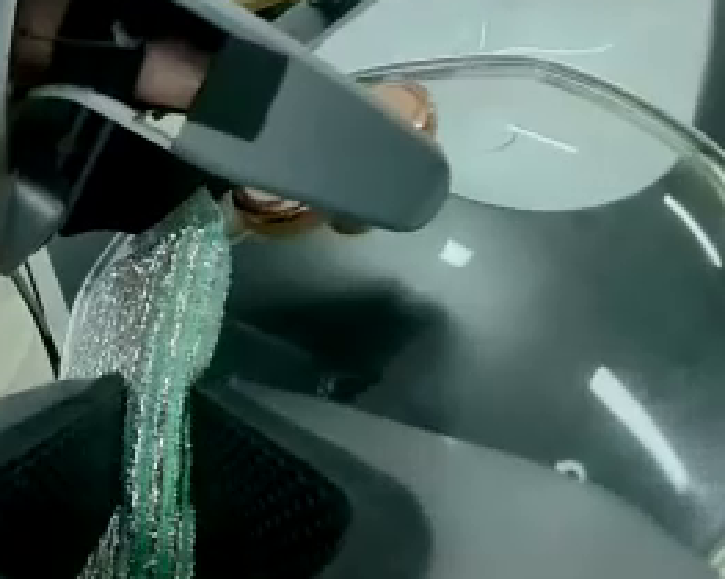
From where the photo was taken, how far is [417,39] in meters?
0.40

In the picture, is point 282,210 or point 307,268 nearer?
point 282,210

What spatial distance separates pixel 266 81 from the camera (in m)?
0.09

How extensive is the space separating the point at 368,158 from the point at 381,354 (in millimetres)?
82

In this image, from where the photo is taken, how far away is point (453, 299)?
178 mm

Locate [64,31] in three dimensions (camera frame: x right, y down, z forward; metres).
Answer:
(-0.067, -0.061, 0.068)

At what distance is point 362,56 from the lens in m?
0.36

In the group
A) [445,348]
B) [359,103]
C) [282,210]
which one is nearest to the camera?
[359,103]

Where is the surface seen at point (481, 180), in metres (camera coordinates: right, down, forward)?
(0.058, -0.049, 0.209)

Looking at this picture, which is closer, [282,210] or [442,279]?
[282,210]

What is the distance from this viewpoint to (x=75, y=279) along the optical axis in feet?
0.73

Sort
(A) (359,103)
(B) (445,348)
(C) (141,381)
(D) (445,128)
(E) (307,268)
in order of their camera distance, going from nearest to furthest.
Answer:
(C) (141,381), (A) (359,103), (B) (445,348), (E) (307,268), (D) (445,128)

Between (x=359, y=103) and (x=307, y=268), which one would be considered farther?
(x=307, y=268)

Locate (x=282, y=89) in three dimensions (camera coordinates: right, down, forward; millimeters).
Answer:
(-17, -47, 93)

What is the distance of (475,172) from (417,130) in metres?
0.10

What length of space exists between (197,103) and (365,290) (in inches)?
4.58

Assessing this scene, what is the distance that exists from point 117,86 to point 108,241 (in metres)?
0.19

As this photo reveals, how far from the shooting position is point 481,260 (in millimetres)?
184

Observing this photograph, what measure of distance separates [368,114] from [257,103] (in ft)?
0.10

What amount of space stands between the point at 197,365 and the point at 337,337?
0.10m

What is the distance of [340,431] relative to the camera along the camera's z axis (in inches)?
2.81

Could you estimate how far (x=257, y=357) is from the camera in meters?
0.18

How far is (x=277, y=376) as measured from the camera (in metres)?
0.17
